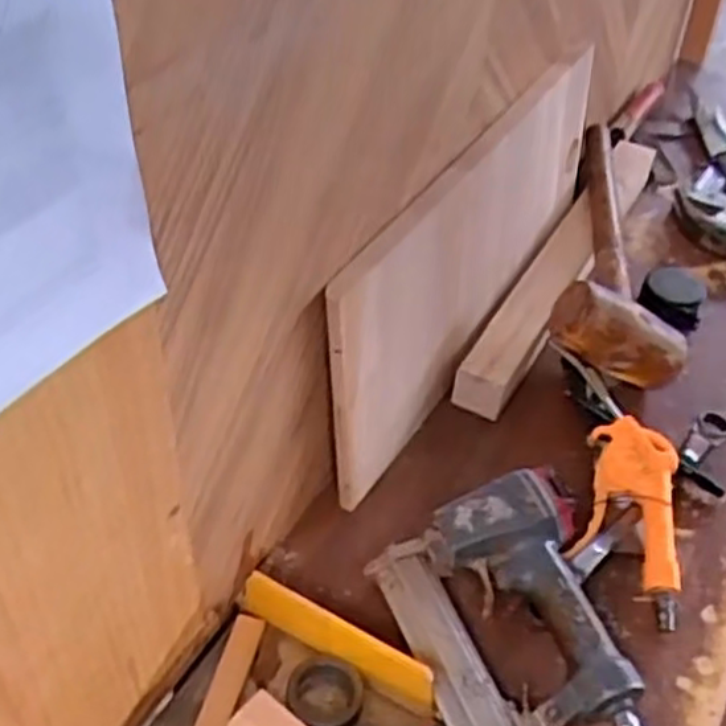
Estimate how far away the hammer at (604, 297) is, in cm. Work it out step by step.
Edge pixels: (587, 131), (677, 373)
Real span parallel to the image plane ≈ 25.1 cm
Span in the image = sqrt((677 - 587)^2 + (373 - 131)^2) = 258 px
Focal length ≈ 930 px
Distance = focal length * real span / span in the image = 930 * 25.1 / 258 = 90.5 cm
